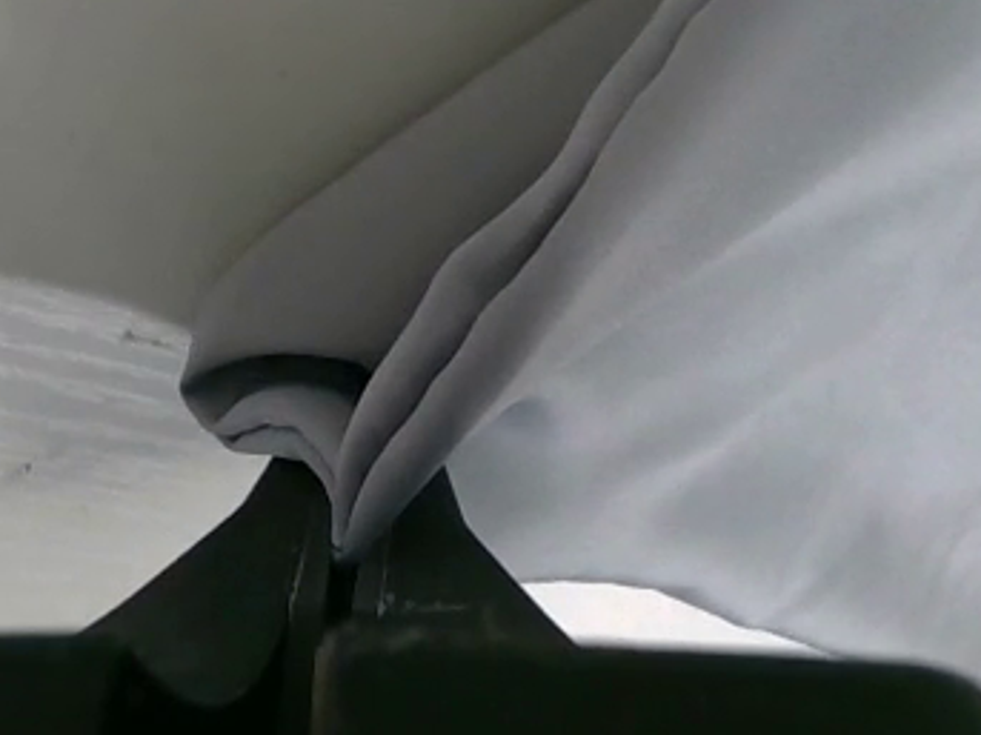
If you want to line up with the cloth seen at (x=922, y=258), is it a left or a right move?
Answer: Right.
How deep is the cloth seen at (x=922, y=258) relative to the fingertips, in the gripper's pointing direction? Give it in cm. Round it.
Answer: Something like 5cm.
